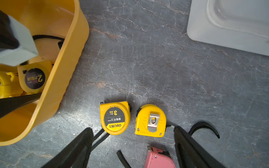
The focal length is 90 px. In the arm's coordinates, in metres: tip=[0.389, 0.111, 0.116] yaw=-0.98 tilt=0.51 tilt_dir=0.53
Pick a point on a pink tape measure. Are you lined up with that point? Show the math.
Pink tape measure: at (158, 158)
Going straight down, the gripper lands at: (131, 109)
Error right in the picture ≈ 0.053 m
Error up in the picture ≈ -0.084 m
Picture right, in the arm's axes = (cos(yaw), sin(yaw)) = (cos(-0.98), sin(-0.98)) = (0.557, -0.830)
Picture up, in the arm's axes = (-sin(yaw), cos(yaw)) = (0.830, 0.557)
Move = error right × picture right + error up × picture up = 0.053 × (0.557, -0.830) + (-0.084) × (0.830, 0.557) = (-0.040, -0.091) m
Goal = tip + move = (0.389, 0.111) + (-0.040, -0.091) = (0.349, 0.020) m
Distance to move = √((-0.040)² + (-0.091)²) = 0.099 m
Lined up (within 0.02 m)? 0.099 ≥ 0.02, so no
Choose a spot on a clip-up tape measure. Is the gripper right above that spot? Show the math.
Clip-up tape measure: at (150, 120)
Going straight down, the gripper lands at: (131, 109)
Error right in the picture ≈ 0.035 m
Error up in the picture ≈ -0.014 m
Picture right, in the arm's axes = (cos(yaw), sin(yaw)) = (cos(-0.98), sin(-0.98)) = (0.557, -0.830)
Picture up, in the arm's axes = (-sin(yaw), cos(yaw)) = (0.830, 0.557)
Move = error right × picture right + error up × picture up = 0.035 × (0.557, -0.830) + (-0.014) × (0.830, 0.557) = (0.008, -0.037) m
Goal = tip + move = (0.389, 0.111) + (0.008, -0.037) = (0.397, 0.074) m
Distance to move = √(0.008² + (-0.037)²) = 0.038 m
Lined up (within 0.02 m)? 0.038 ≥ 0.02, so no
